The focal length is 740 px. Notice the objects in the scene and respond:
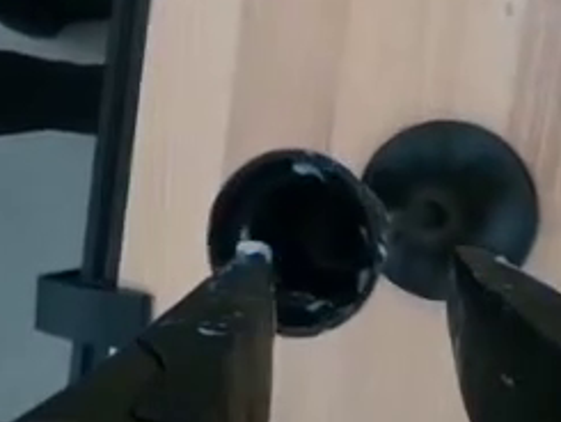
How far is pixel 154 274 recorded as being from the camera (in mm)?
339

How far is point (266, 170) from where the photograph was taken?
13.3 centimetres

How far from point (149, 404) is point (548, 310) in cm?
4.5

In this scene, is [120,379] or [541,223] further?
[541,223]

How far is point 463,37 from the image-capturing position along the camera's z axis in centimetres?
28.3

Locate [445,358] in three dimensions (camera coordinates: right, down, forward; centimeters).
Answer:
(6.5, 5.8, 29.6)

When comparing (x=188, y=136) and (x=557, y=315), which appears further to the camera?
(x=188, y=136)

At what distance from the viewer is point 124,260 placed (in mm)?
343

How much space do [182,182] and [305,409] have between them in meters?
0.111

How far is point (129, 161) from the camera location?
0.337 meters

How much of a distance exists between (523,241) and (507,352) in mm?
202

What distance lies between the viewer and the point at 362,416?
0.309 metres

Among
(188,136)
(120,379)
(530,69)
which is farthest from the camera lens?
(188,136)

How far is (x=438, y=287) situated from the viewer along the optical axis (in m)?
0.286

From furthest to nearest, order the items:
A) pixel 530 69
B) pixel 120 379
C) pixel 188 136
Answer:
pixel 188 136, pixel 530 69, pixel 120 379

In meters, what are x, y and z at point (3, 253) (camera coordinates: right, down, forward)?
(-0.477, 0.071, 1.281)

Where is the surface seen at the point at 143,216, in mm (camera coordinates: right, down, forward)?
(-63, 2, 339)

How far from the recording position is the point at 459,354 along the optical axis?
0.330 feet

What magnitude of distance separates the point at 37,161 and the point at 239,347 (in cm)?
124.4

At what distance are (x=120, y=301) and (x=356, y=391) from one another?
110 mm

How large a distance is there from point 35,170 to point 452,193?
3.556 ft

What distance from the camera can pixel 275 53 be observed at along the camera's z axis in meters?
0.311

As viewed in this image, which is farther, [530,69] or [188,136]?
[188,136]
